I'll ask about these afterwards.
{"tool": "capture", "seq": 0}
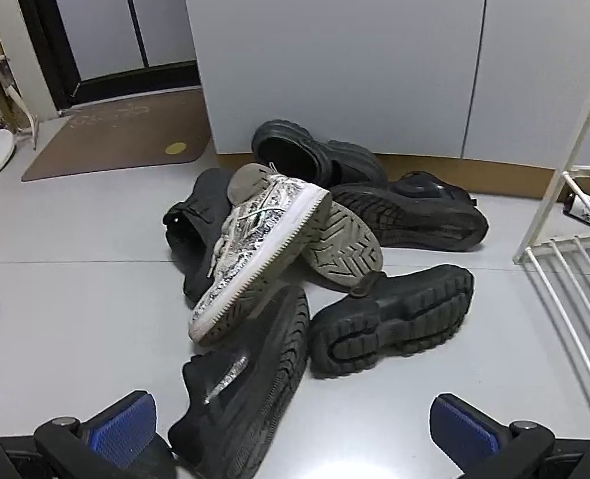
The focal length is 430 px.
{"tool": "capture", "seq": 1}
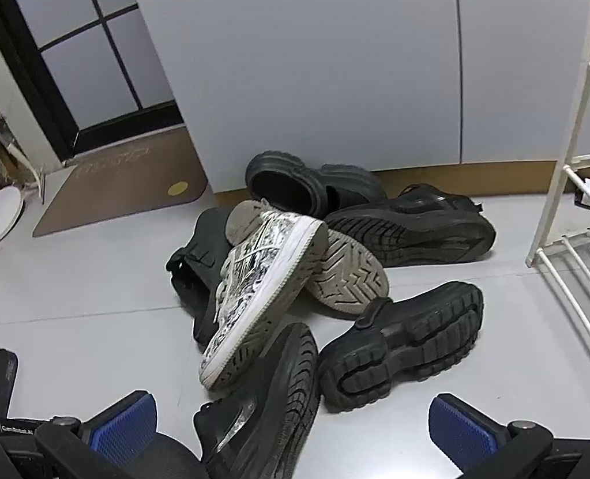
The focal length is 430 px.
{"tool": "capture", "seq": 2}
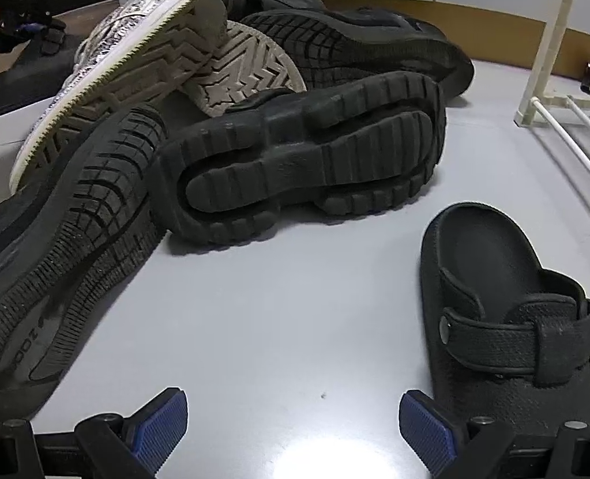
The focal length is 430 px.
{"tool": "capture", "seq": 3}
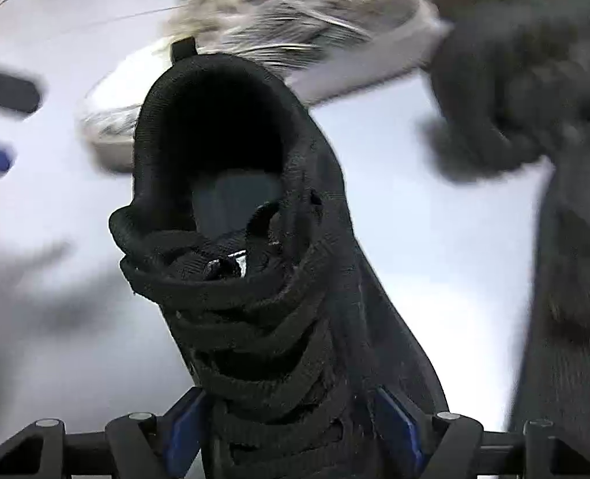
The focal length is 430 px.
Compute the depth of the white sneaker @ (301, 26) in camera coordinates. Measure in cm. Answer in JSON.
{"result_cm": 28.1}

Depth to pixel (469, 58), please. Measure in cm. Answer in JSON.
{"result_cm": 22.7}

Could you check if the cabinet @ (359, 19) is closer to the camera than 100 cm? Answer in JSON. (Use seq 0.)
{"result": true}

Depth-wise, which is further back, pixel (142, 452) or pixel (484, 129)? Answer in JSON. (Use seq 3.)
{"result": "pixel (484, 129)"}

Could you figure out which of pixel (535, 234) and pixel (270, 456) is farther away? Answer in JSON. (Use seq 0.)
{"result": "pixel (535, 234)"}

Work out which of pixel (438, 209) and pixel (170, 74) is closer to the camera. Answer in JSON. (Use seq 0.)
{"result": "pixel (438, 209)"}

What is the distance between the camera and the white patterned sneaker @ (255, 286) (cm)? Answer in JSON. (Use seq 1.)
{"result_cm": 59.3}

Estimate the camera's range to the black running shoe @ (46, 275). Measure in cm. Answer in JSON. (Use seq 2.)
{"result_cm": 26.6}

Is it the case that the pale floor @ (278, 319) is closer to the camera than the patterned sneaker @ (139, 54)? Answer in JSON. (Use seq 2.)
{"result": true}

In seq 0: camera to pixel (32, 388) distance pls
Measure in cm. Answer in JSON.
{"result_cm": 60.2}

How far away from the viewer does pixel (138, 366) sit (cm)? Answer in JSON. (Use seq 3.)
{"result_cm": 24.0}

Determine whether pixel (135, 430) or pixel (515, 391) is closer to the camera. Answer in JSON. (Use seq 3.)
{"result": "pixel (135, 430)"}

